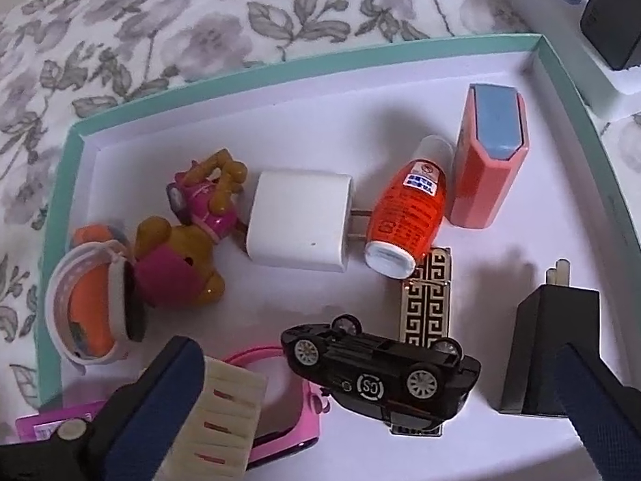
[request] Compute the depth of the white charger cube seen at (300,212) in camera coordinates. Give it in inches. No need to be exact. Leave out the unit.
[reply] 7
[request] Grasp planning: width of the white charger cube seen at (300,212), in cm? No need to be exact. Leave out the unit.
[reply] 4
